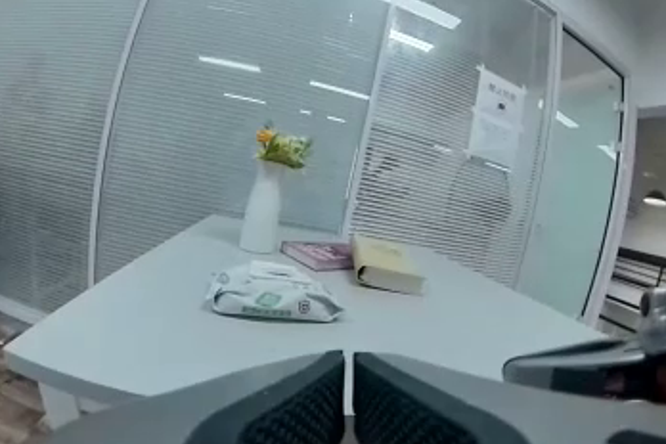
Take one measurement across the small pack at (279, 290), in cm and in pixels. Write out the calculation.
Real size ≈ 17.3 cm
Endpoints: (209, 288), (328, 293)
Size in pixels = √((328 - 209)² + (293 - 288)²) = 119 px
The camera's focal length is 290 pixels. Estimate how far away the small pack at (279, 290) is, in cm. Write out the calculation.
Distance from the camera = focal length · real size / size in pixels = 290 · 17.3 / 119 = 42.2 cm
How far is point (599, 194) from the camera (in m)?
1.76
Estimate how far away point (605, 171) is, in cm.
175.8
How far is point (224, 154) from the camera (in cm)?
113.7
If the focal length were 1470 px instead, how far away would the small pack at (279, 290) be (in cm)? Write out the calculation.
Distance from the camera = focal length · real size / size in pixels = 1470 · 17.3 / 119 = 213.7 cm
